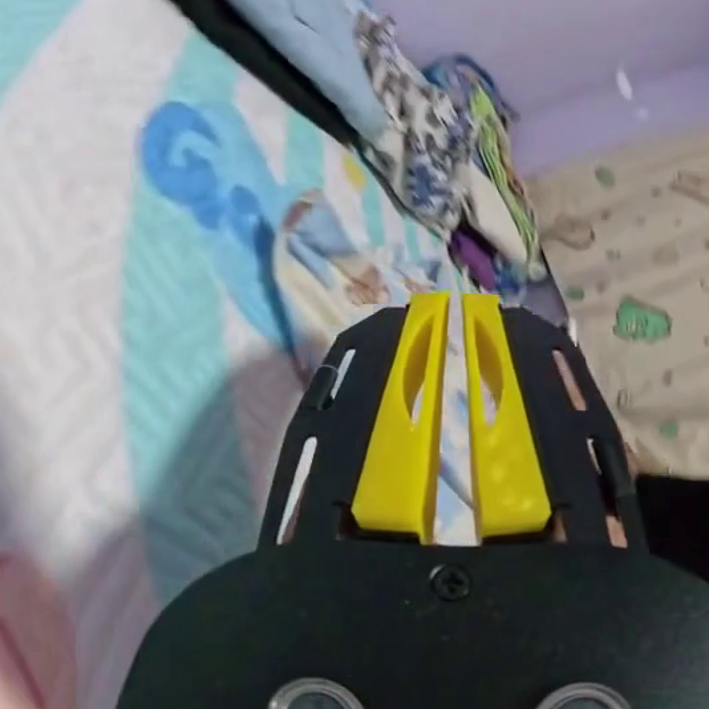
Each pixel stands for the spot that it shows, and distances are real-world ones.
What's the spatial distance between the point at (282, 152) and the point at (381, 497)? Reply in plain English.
The Euclidean distance from the point at (282, 152) to the point at (381, 497) measures 35.5 cm.
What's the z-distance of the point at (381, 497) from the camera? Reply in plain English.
The range from the camera to the point at (381, 497) is 7.2 cm.
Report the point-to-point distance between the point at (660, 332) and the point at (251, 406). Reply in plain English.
The vector from the point at (660, 332) to the point at (251, 406) has a length of 165.4 cm.
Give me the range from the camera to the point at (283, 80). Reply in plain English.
The depth of the point at (283, 80) is 32.7 cm.
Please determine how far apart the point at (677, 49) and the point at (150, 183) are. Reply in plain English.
Between the point at (677, 49) and the point at (150, 183), the distance is 251.8 cm.
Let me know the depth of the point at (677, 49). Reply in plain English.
Along the camera's viewing axis, the point at (677, 49) is 102.4 cm out.
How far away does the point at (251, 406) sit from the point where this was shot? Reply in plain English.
The camera is separated from the point at (251, 406) by 21.5 cm.
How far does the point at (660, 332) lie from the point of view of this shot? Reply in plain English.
The camera sees the point at (660, 332) at a depth of 120.4 cm.
